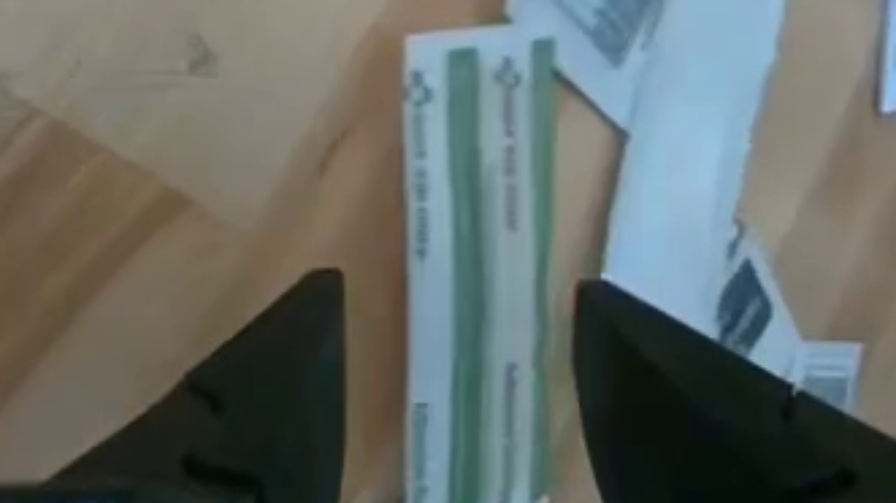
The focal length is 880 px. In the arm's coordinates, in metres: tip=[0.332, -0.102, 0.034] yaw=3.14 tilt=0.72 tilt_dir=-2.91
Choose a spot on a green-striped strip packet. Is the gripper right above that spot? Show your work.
Green-striped strip packet: at (483, 209)
Going straight down, the gripper lands at: (345, 268)
Error right in the picture ≈ 0.026 m
Error up in the picture ≈ 0.005 m
Picture right, in the arm's axes = (cos(yaw), sin(yaw)) = (cos(3.14), sin(3.14)) = (-1.000, 0.002)
Picture up, in the arm's axes = (-sin(yaw), cos(yaw)) = (-0.002, -1.000)
Move = error right × picture right + error up × picture up = 0.026 × (-1.000, 0.002) + 0.005 × (-0.002, -1.000) = (-0.026, -0.005) m
New position = tip + move = (0.332, -0.102) + (-0.026, -0.005) = (0.306, -0.107) m
Distance to move = √((-0.026)² + (-0.005)²) = 0.026 m
Lined up (within 0.02 m)? 0.026 ≥ 0.02, so no
